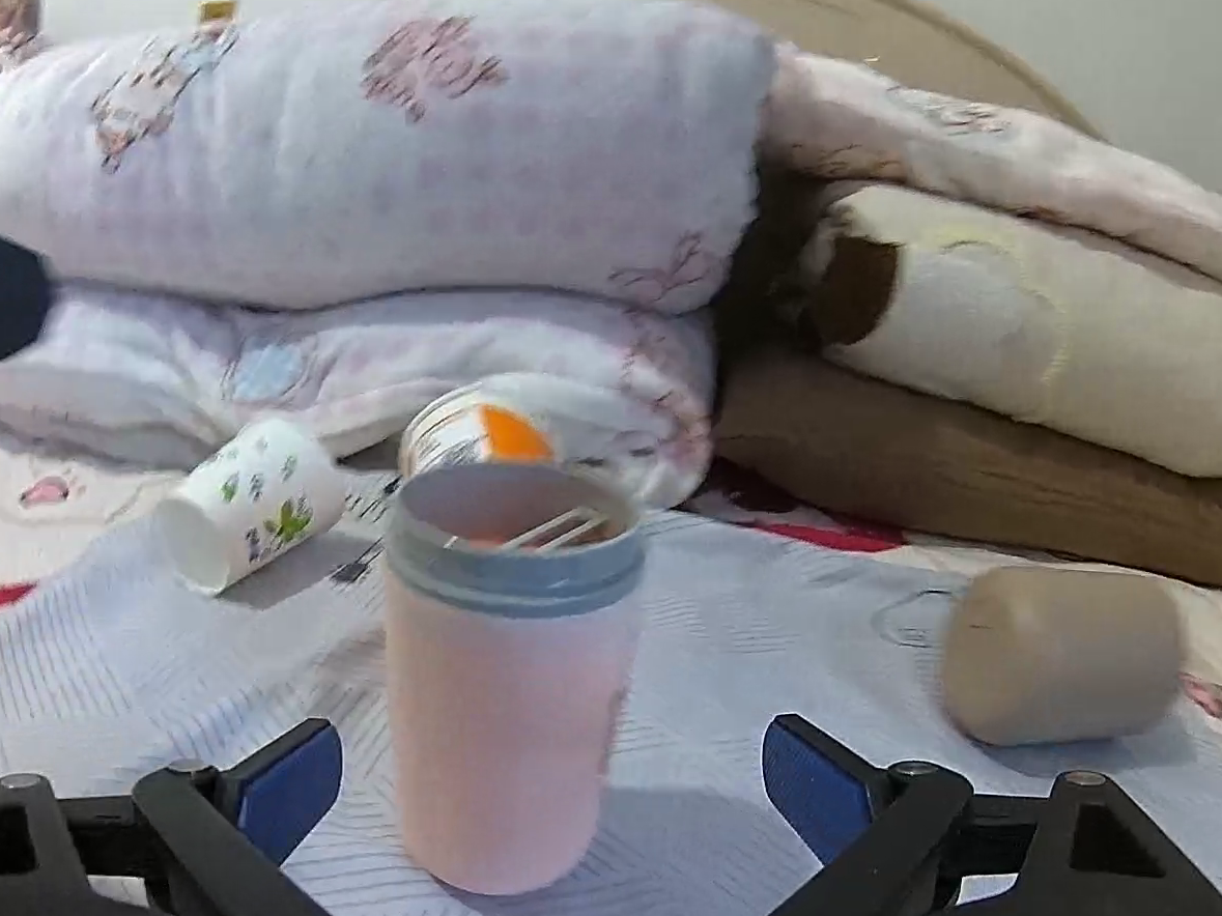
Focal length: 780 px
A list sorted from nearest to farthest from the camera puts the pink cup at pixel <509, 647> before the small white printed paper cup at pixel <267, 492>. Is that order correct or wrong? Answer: correct
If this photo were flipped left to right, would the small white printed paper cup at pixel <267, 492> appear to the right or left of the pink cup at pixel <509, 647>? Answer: right
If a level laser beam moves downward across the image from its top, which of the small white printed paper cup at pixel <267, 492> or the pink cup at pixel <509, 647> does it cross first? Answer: the small white printed paper cup
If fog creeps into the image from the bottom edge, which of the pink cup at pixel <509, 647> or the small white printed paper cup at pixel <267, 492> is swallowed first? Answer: the pink cup
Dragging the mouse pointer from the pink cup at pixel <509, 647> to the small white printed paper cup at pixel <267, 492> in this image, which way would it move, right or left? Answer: left
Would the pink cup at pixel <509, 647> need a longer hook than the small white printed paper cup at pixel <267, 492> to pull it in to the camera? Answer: no
